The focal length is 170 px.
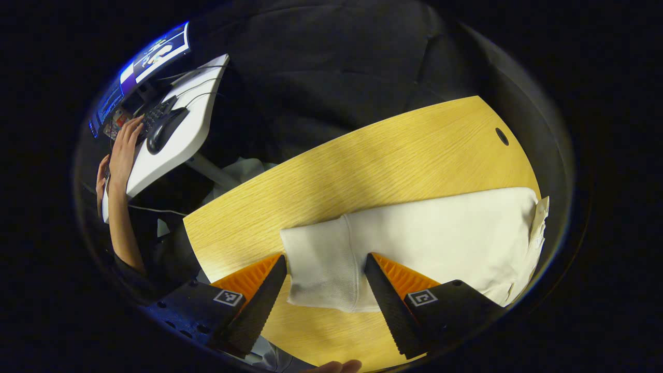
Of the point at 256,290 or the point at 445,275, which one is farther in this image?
the point at 445,275

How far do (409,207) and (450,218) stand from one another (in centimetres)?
5.9

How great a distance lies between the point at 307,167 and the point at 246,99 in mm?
695

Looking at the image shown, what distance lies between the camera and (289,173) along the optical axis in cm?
16.8

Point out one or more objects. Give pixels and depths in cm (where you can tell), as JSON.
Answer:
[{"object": "lit monitor", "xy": [155, 54]}, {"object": "ribbed cuff", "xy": [321, 264], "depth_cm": 13.9}, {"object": "white desk", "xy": [176, 140]}, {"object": "sleeve", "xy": [440, 232], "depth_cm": 14.8}, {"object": "table", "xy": [363, 170], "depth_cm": 17.1}]

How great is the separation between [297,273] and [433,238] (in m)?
0.146

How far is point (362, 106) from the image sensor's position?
2.045ft

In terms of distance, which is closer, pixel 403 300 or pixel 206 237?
pixel 403 300

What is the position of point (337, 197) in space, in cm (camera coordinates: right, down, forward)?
(0.7, 0.8, 16.1)

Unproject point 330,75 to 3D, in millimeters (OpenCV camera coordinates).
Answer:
(-2, -477, 466)

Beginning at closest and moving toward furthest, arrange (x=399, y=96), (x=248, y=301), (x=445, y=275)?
1. (x=248, y=301)
2. (x=445, y=275)
3. (x=399, y=96)

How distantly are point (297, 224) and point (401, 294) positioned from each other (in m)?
0.113

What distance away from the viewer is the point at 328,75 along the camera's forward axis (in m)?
0.467

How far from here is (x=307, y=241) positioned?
0.473ft

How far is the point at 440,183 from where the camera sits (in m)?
0.169

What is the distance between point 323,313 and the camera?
127 millimetres

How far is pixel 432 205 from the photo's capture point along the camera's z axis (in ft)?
0.512

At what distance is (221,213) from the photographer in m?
0.152
